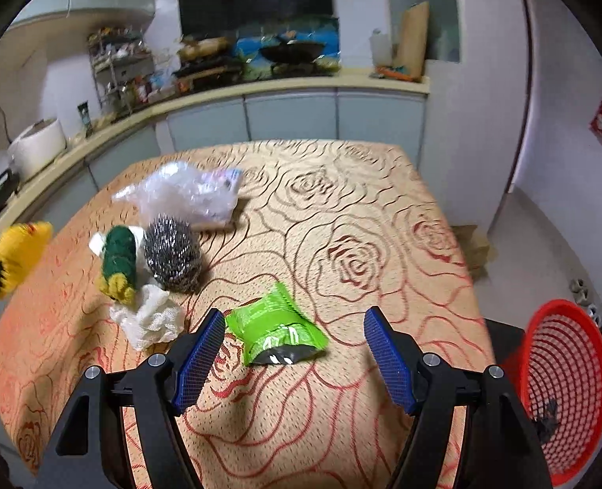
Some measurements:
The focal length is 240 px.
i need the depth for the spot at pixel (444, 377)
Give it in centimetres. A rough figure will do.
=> 6 cm.
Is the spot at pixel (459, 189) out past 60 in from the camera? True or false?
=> False.
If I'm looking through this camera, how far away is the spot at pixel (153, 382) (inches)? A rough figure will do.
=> 2 in.
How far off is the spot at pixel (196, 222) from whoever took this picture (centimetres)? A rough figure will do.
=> 23 cm.
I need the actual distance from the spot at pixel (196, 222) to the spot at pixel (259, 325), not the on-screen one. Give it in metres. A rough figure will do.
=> 0.14 m.
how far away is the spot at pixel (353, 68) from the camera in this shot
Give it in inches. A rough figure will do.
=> 45 in.
